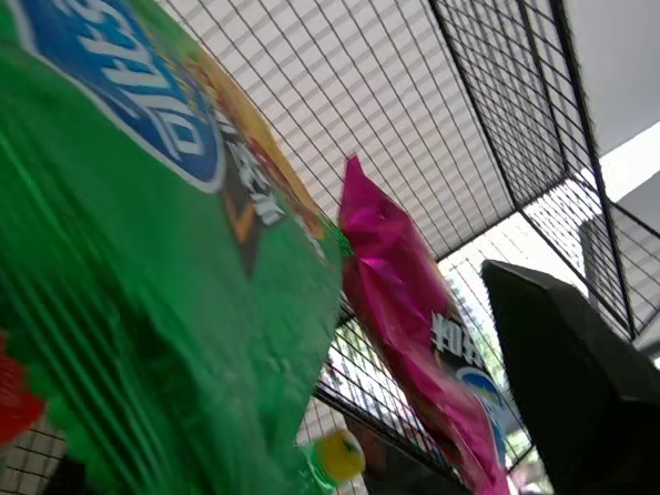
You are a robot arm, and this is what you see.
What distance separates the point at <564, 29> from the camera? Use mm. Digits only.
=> 157
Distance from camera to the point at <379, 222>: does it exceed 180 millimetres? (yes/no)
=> Yes.
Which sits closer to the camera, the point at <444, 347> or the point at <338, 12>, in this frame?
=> point at <444, 347>
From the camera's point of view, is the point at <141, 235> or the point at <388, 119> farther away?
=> point at <388, 119>
